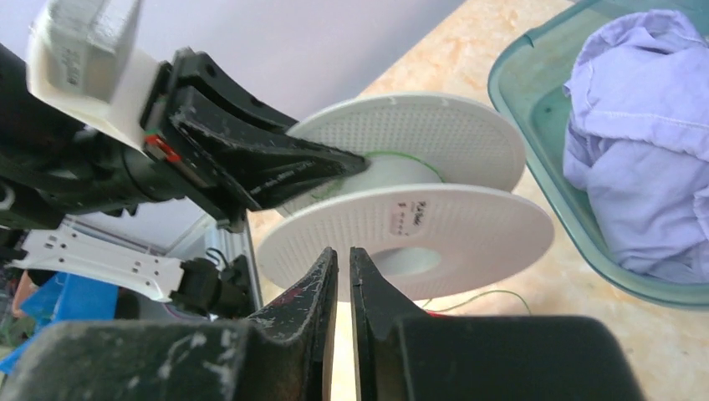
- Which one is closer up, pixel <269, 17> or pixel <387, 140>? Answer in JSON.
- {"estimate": "pixel <387, 140>"}
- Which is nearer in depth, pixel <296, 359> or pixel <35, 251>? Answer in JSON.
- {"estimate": "pixel <296, 359>"}
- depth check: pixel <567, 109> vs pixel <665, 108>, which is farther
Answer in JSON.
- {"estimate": "pixel <567, 109>"}
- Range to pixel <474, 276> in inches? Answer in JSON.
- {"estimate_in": 10.9}
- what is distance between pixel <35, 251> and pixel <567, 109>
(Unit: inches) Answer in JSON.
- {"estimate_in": 27.8}
